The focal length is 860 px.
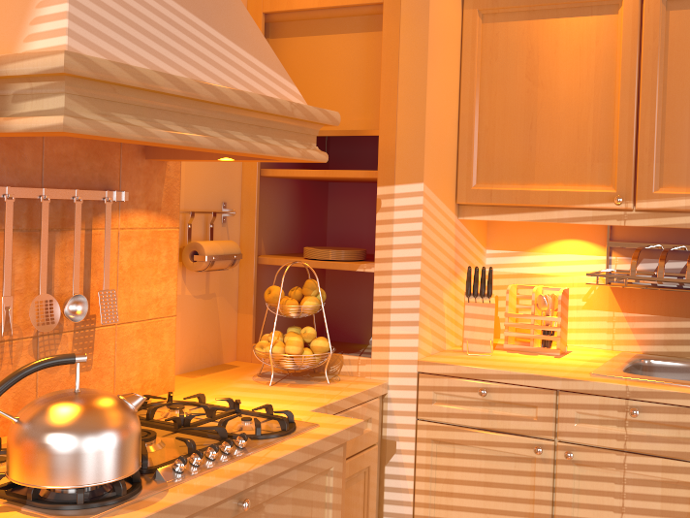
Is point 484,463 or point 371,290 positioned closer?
point 484,463

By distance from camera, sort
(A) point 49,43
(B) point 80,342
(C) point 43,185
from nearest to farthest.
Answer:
1. (A) point 49,43
2. (C) point 43,185
3. (B) point 80,342

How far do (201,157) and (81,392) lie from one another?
82 centimetres

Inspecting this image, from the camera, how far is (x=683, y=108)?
101 inches

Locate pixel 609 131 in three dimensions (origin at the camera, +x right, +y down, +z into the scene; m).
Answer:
(0.84, -0.40, 2.67)

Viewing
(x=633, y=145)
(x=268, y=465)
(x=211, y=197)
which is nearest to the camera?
(x=268, y=465)

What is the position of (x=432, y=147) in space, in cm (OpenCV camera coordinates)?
(28, -36, 273)

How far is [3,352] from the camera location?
203cm

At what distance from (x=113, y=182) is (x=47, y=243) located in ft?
0.98

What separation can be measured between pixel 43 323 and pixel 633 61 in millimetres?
1863

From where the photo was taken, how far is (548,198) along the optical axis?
9.07 ft

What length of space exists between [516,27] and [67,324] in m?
1.68

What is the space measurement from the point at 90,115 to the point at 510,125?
5.43ft

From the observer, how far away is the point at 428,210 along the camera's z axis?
8.98ft

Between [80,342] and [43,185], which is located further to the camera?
[80,342]

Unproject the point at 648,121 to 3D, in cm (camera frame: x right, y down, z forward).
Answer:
(94, -42, 260)

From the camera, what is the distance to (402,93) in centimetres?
271

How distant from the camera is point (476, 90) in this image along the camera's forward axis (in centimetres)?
288

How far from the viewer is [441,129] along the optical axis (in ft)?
9.15

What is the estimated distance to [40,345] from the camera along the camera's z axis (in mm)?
2119

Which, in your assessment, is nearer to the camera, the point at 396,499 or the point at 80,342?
the point at 80,342

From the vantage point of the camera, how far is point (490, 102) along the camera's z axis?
9.37 feet

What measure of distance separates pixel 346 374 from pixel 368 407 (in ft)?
0.70
